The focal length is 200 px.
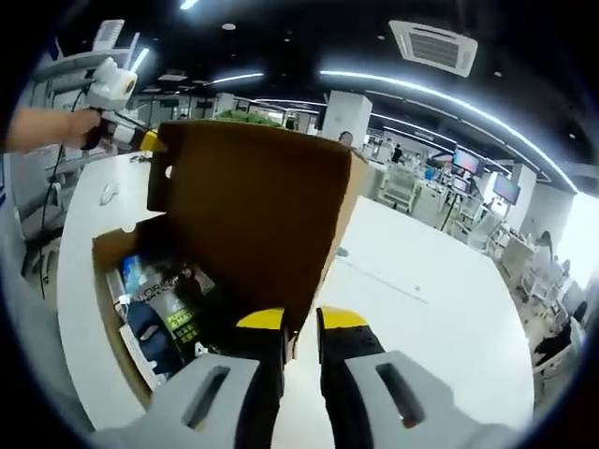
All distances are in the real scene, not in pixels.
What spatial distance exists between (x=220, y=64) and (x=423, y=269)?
226.69 inches

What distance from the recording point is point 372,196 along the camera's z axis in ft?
10.220

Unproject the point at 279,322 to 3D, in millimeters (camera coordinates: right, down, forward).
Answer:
(-10, 49, 87)

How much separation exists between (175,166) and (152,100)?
7.003 metres

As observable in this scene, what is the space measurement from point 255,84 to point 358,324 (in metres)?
6.779

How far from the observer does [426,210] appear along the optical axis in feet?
8.173

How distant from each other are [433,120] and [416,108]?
0.718 metres

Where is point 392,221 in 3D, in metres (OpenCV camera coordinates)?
(0.385, 0.000, 0.760)

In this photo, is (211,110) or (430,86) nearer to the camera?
(430,86)

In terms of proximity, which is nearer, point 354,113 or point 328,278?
point 328,278

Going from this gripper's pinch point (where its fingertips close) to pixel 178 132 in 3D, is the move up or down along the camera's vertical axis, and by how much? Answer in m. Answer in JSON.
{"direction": "up", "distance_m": 0.190}

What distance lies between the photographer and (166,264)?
0.720 feet

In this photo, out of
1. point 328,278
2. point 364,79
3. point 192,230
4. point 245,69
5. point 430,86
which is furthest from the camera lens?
point 245,69

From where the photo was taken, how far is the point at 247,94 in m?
5.444

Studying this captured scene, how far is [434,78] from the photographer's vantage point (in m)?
2.108

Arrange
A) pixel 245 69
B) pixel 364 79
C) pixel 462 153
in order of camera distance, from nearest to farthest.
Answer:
1. pixel 462 153
2. pixel 364 79
3. pixel 245 69

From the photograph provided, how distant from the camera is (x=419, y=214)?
2559 millimetres

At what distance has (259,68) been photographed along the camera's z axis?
3916 millimetres

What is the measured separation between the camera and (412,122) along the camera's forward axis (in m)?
4.827

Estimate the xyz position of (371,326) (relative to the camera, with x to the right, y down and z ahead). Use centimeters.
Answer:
(11.8, 17.5, 27.9)

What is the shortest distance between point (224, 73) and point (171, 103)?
2.078 metres

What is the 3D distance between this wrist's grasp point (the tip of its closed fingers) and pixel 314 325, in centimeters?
17.4

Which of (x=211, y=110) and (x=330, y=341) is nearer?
(x=330, y=341)

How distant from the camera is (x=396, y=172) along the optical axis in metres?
2.752

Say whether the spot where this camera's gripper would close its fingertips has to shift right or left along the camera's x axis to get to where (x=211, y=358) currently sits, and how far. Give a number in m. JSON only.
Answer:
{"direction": "left", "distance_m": 0.044}

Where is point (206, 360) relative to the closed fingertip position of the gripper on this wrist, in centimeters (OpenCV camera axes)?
(-4.6, -0.4, -7.5)
